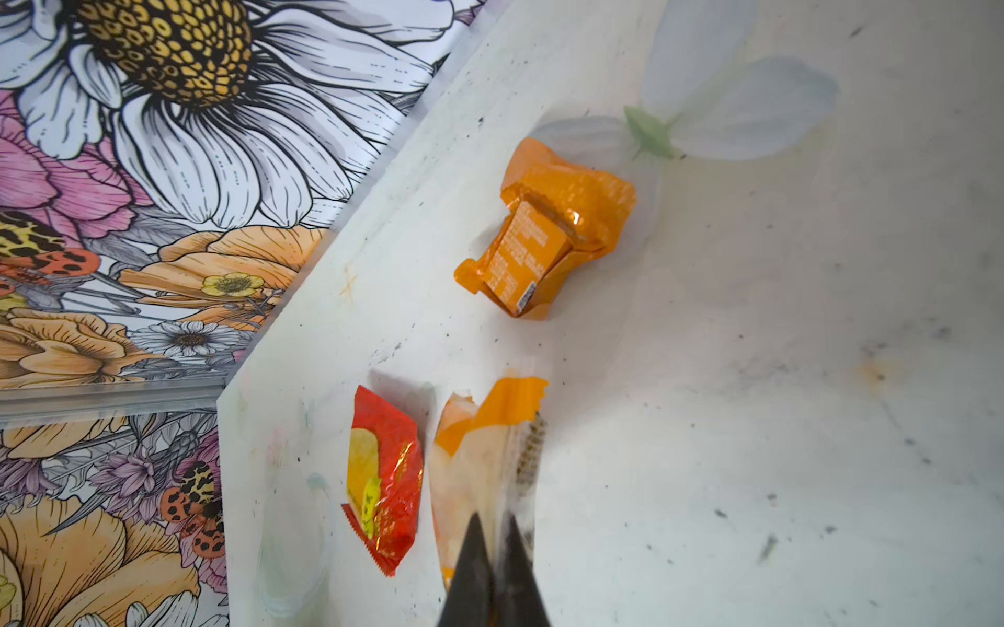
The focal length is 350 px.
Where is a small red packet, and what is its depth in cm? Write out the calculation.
Location: (385, 451)
Edges: (374, 559), (392, 406)
Span in the image = sqrt((392 - 374)**2 + (559 - 406)**2) = 154 px
Physical span ~ 9.6 cm
Distance from the camera = focal length * physical span / span in the image = 350 * 9.6 / 154 = 21.8 cm
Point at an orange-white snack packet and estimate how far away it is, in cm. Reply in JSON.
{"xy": [570, 203], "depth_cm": 14.0}
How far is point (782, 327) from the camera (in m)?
0.112
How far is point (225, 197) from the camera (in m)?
0.303
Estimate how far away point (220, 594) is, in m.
0.583
